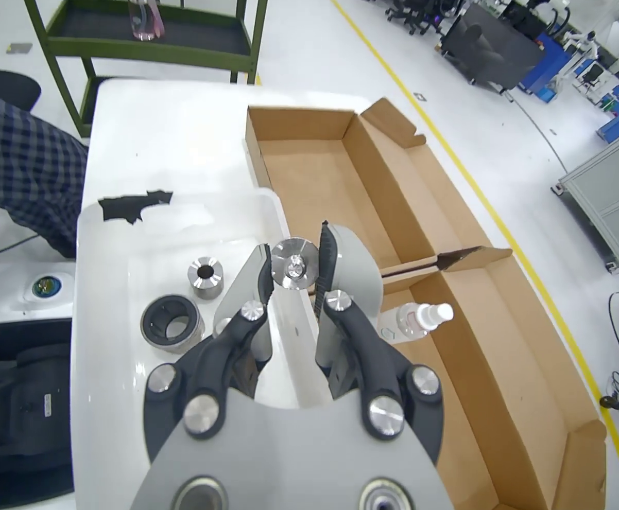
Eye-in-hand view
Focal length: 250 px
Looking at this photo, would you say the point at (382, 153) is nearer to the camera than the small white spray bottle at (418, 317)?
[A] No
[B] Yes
[A] No
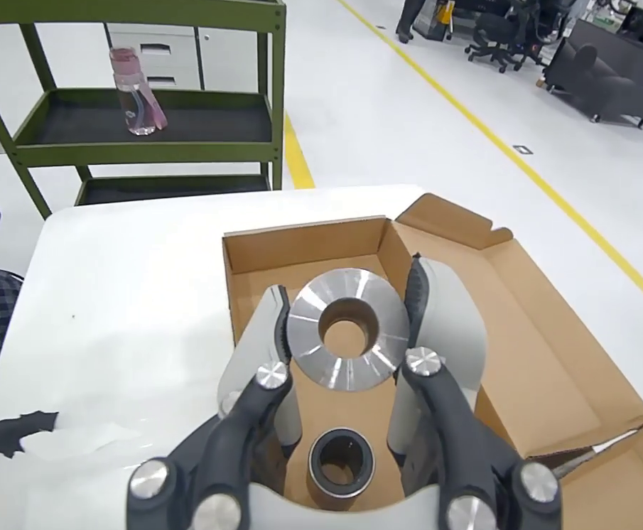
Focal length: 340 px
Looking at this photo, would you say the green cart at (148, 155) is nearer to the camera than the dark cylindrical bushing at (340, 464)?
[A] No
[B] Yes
[A] No
